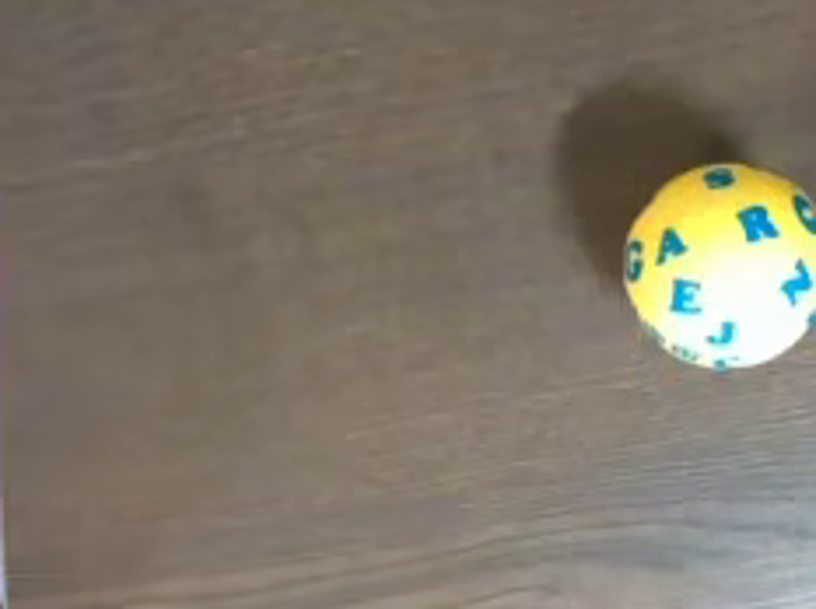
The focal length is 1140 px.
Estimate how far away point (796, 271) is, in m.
0.345
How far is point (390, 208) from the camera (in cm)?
40.4
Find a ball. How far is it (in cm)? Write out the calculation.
Pixel: (730, 232)
Edge pixels: (726, 166), (726, 369)
Size in pixels = 369 - 166 = 203 px
Actual size ≈ 6.3 cm
Distance = focal length × actual size / size in pixels = 1140 × 6.3 / 203 = 35.4 cm
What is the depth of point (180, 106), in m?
0.402
